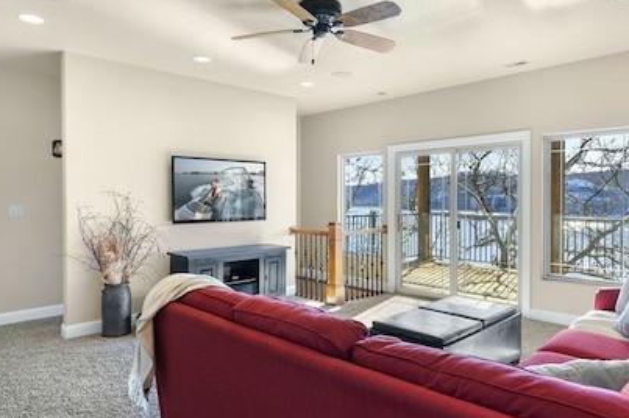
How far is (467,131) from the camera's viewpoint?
17.4ft

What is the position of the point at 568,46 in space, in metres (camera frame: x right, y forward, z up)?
(2.23, 3.89, 1.43)

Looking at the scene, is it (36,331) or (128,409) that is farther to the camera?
(36,331)

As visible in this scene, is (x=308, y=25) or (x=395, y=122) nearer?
(x=308, y=25)

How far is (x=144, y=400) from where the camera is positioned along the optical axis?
2224 mm

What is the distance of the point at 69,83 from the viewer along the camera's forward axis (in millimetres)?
4211

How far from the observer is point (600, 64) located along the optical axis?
4.23 meters

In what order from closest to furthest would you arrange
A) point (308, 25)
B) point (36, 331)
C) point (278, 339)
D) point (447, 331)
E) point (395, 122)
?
point (278, 339) → point (447, 331) → point (308, 25) → point (36, 331) → point (395, 122)

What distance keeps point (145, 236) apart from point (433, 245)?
136 inches

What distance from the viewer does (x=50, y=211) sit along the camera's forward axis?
200 inches

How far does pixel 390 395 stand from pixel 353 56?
3.65 m

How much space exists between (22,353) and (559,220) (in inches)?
203

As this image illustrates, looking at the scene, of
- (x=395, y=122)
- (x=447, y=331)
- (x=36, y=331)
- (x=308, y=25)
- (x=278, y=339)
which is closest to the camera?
(x=278, y=339)

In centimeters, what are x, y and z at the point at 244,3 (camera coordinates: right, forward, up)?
(-47, 308, 139)

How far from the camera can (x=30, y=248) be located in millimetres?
4934

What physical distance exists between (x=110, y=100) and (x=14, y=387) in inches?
102

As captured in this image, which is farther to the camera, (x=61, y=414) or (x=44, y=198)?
(x=44, y=198)

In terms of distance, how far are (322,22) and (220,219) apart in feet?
9.35

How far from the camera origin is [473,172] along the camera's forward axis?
5.38 meters

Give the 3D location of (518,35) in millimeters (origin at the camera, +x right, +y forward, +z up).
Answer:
(1659, 3603, 1409)

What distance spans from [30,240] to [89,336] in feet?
4.57

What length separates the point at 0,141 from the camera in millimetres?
4745

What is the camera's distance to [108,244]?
172 inches
